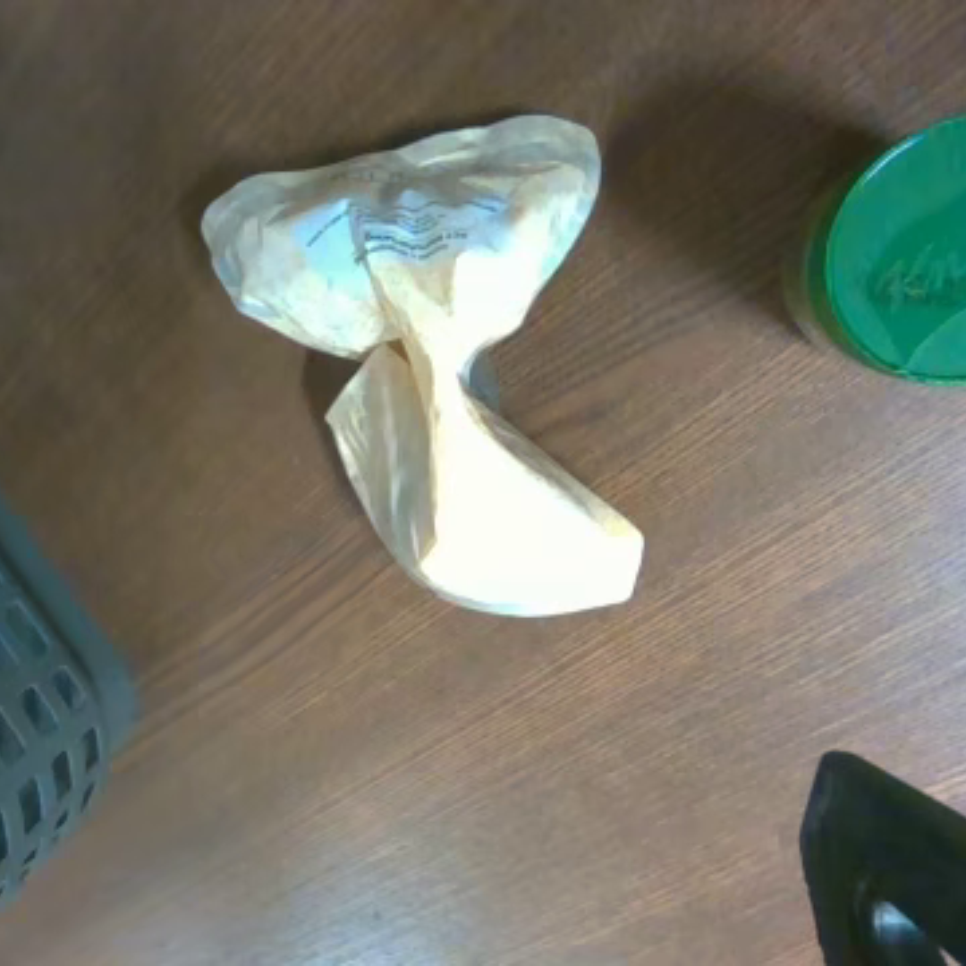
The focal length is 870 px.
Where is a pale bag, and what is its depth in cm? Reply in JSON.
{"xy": [385, 253], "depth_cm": 27.0}
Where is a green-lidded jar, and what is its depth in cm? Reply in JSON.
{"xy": [956, 272], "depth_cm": 21.6}
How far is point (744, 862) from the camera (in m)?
0.349
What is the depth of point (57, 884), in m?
0.473
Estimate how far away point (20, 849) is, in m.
0.325
